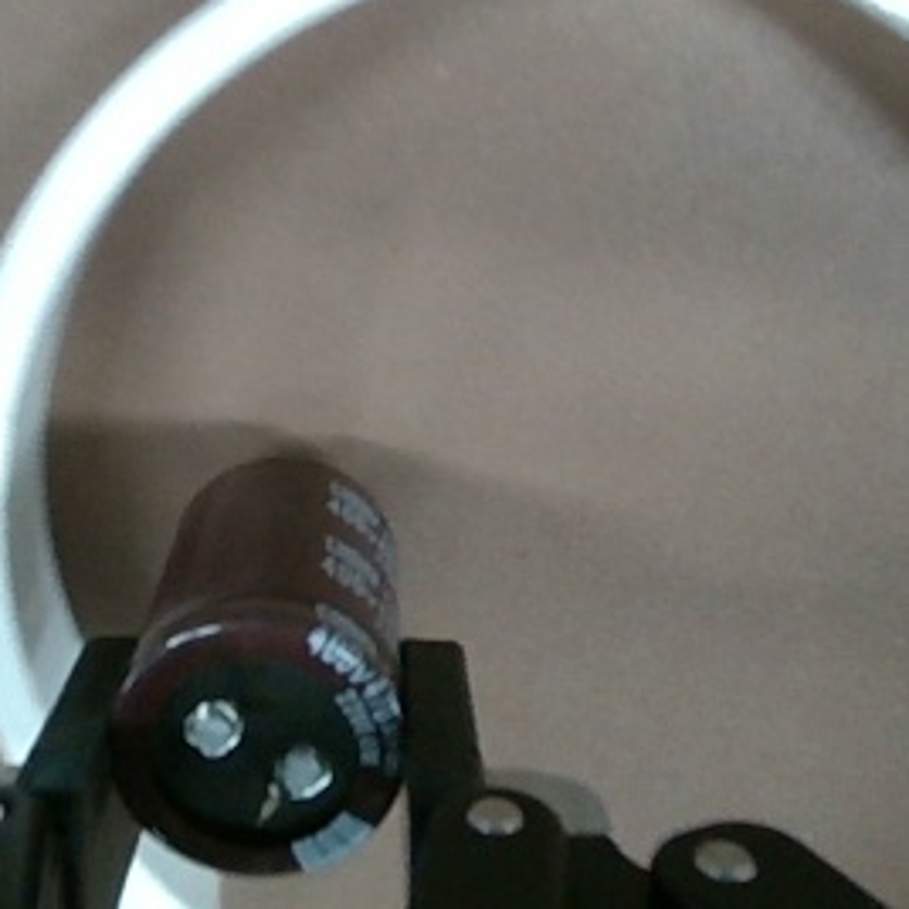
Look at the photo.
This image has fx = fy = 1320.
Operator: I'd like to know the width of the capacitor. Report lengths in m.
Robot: 0.027
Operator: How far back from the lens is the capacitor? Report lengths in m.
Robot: 0.131
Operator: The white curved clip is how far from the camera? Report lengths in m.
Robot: 0.148
